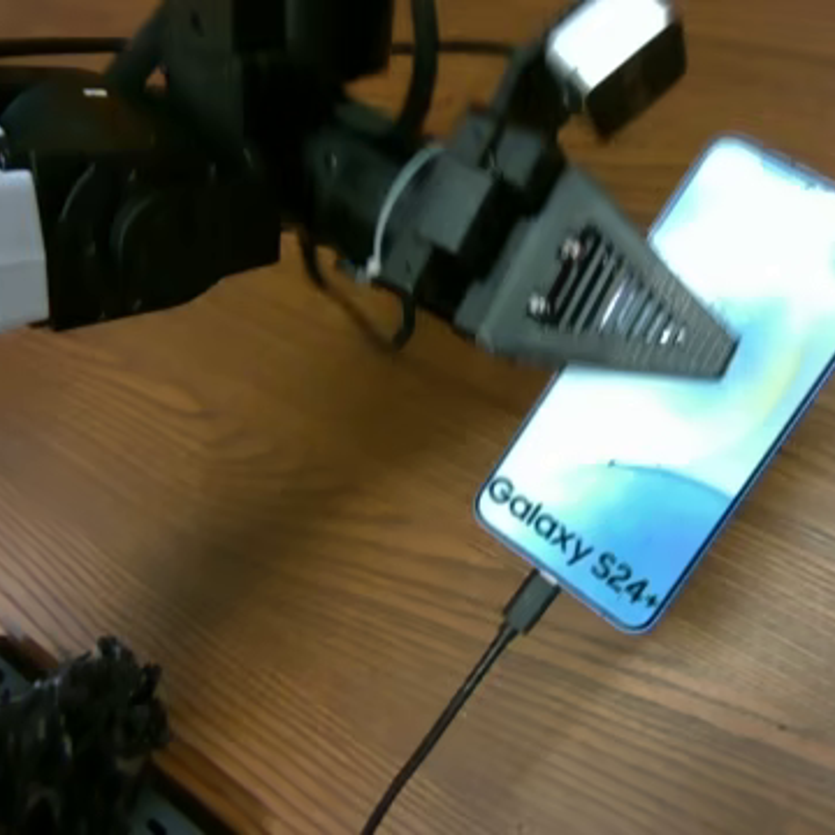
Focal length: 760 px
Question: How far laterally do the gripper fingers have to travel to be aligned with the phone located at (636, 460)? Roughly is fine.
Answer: right by 34 mm

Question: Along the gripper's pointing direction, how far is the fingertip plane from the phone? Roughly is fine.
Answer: 156 mm

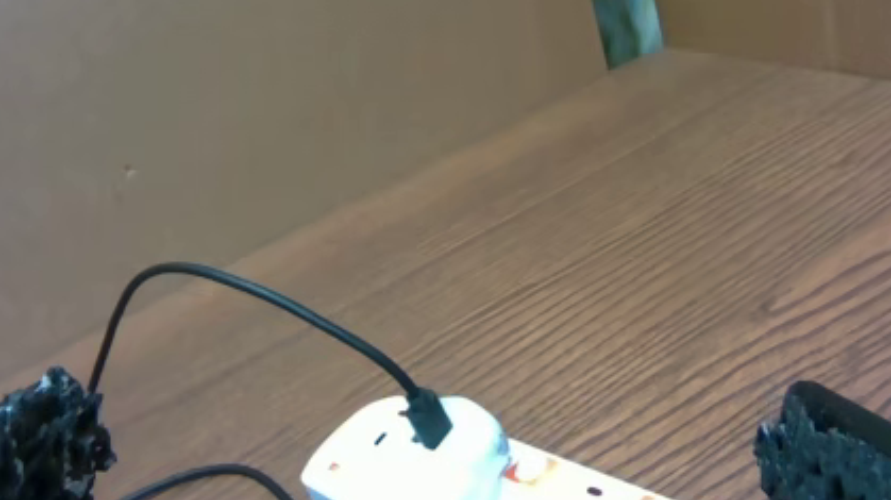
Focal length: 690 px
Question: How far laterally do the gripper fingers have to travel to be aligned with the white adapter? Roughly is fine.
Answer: left by 16 mm

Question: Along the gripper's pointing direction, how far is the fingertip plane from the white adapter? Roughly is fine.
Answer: 115 mm

